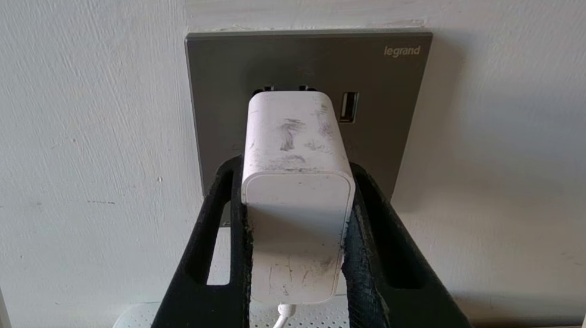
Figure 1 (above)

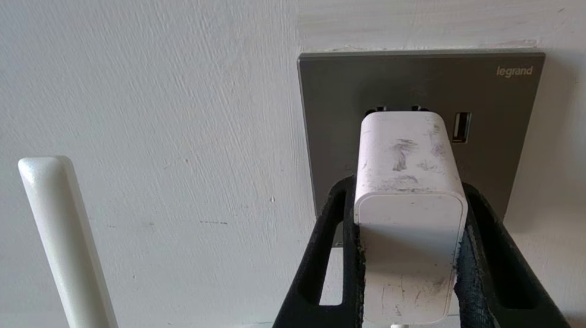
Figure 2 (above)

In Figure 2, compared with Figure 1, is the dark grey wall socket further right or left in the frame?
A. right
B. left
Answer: A
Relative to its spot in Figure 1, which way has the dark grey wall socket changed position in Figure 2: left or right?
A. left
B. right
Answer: B
